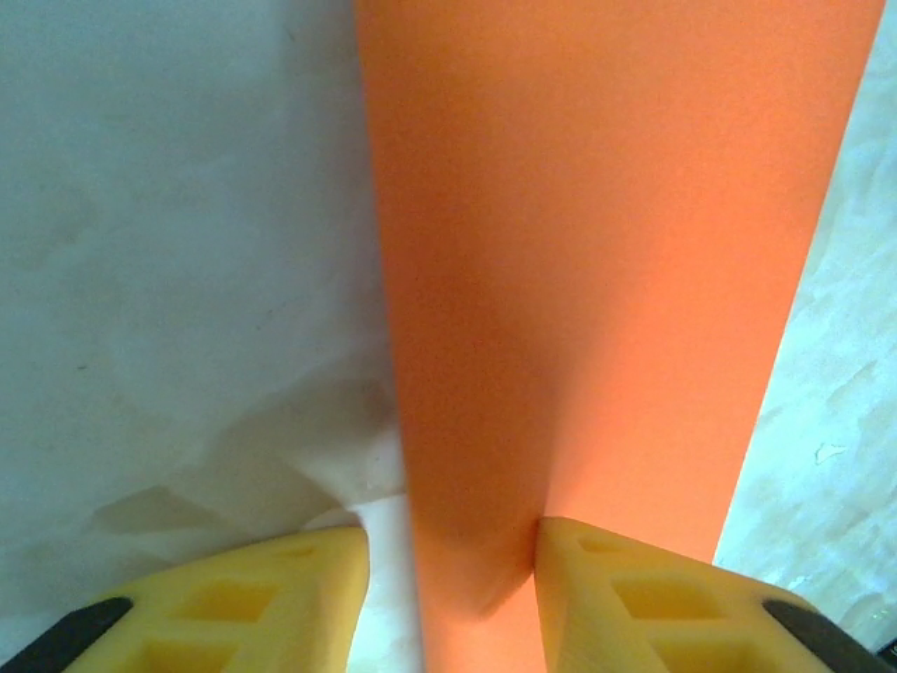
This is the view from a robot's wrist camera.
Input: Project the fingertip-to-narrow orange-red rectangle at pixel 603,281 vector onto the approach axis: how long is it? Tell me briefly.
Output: The narrow orange-red rectangle at pixel 603,281: 0.4 inches.
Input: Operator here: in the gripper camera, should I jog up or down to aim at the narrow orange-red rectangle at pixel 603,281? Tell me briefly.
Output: Up, toward the narrow orange-red rectangle at pixel 603,281.
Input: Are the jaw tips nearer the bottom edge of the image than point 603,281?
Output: Yes.
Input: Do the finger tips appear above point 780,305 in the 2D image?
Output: No.
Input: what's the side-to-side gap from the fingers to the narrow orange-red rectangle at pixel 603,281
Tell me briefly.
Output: Maybe 0.9 inches to the right.
